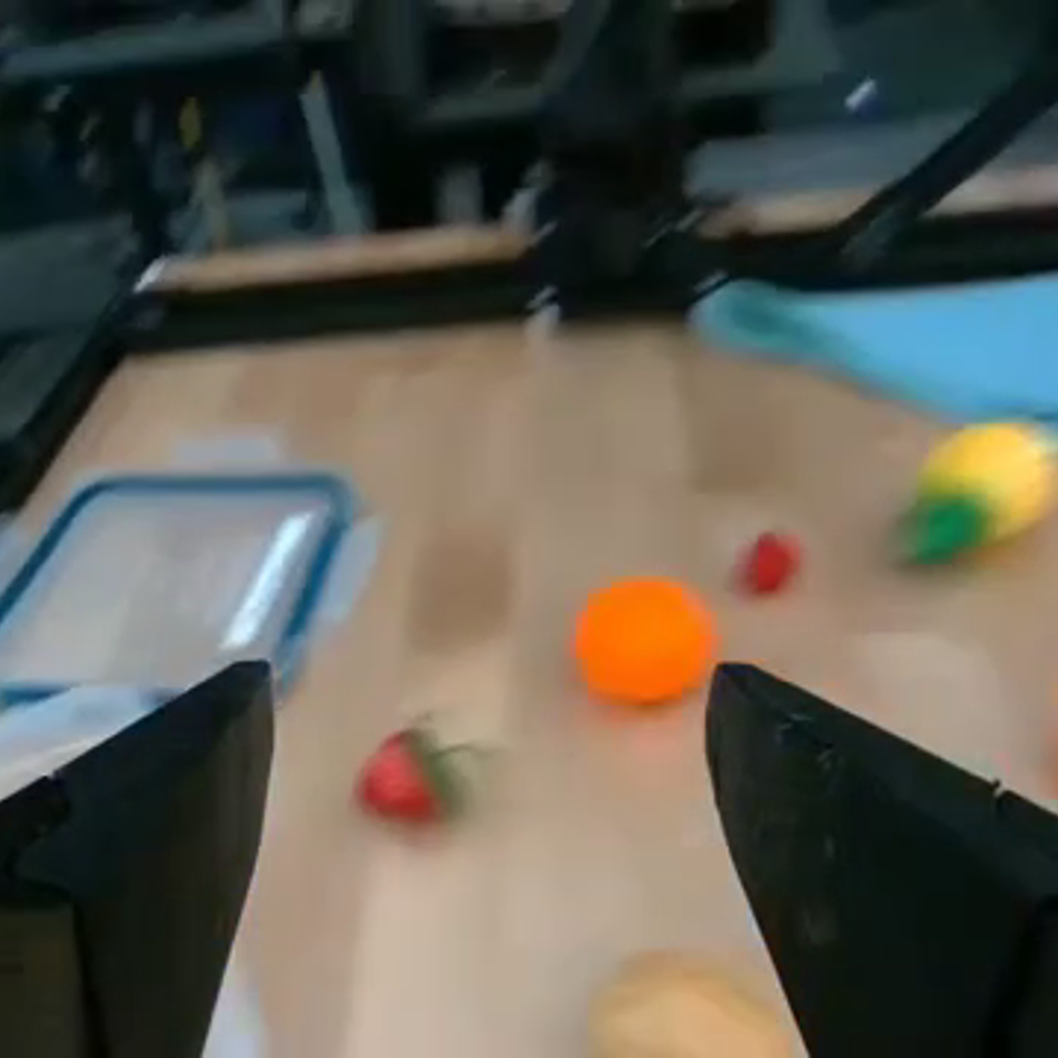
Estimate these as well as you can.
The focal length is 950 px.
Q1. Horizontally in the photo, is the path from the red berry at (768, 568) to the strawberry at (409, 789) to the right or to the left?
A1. Left.

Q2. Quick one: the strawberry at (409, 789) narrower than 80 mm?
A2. Yes.

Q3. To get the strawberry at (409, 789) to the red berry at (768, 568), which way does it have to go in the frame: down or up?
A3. Up.

